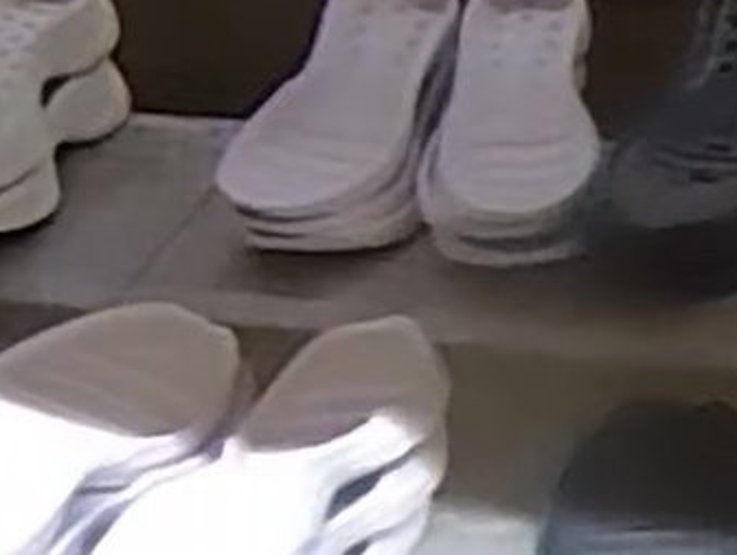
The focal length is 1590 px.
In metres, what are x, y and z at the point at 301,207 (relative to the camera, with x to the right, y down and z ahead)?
(-0.042, -0.044, 1.023)

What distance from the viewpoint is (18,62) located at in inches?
46.19

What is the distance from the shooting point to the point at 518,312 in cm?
94.2

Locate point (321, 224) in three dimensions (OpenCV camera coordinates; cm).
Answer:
(-2.9, -3.3, 101.6)

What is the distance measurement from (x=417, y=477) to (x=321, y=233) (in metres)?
0.31

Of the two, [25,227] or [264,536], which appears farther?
[25,227]

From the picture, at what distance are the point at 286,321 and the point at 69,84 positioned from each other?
309mm

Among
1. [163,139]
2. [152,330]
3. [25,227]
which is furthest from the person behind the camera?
[163,139]

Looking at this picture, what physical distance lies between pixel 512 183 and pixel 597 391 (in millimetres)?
171

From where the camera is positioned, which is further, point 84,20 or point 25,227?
point 84,20

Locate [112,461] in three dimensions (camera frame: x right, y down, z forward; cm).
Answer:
(-12.0, 8.7, 75.4)

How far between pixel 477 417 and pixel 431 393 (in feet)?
0.40

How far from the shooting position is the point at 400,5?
3.807ft

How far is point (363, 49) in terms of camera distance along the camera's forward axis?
1145 millimetres

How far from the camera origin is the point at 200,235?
1.03m

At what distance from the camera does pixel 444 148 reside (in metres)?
1.05

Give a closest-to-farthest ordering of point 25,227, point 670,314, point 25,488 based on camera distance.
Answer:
point 25,488
point 670,314
point 25,227

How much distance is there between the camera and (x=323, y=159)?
1055mm

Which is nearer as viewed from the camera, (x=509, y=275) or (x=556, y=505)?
(x=556, y=505)

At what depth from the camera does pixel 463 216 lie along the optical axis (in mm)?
984

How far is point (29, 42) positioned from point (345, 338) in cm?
48.3

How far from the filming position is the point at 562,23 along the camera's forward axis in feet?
3.68

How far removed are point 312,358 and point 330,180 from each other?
254 millimetres
